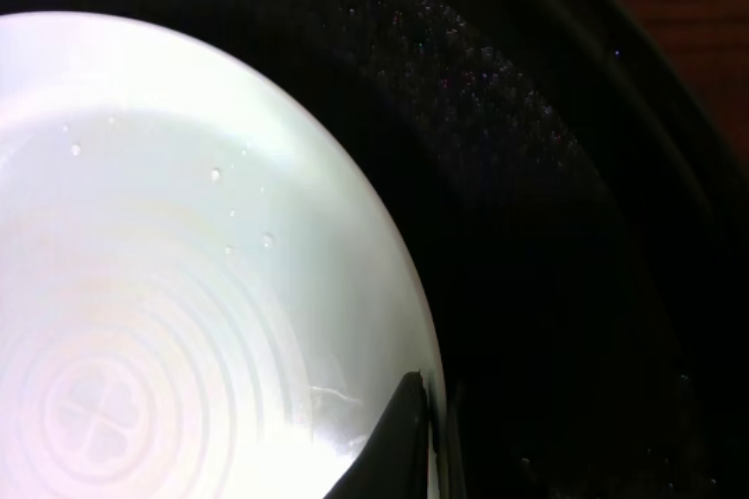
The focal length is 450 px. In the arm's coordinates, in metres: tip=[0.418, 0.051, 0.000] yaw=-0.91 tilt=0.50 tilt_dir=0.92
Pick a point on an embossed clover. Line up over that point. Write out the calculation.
Embossed clover: pixel (96, 408)
Where the gripper would land: (436, 400)
Gap right in the image ≈ -0.090 m
Gap up in the image ≈ -0.006 m
Image right, in the arm's axes = (cos(yaw), sin(yaw)) = (cos(-0.91), sin(-0.91)) = (0.614, -0.790)
Image up, in the arm's axes = (-sin(yaw), cos(yaw)) = (0.790, 0.614)
Move = gap right × image right + gap up × image up = -0.090 × (0.614, -0.790) + (-0.006) × (0.790, 0.614) = (-0.060, 0.067) m
Goal = tip + move = (0.418, 0.051) + (-0.060, 0.067) = (0.358, 0.118) m
Length of the move = √((-0.060)² + 0.067²) = 0.090 m
Lined up already (within 0.02 m)? 0.090 ≥ 0.02, so no
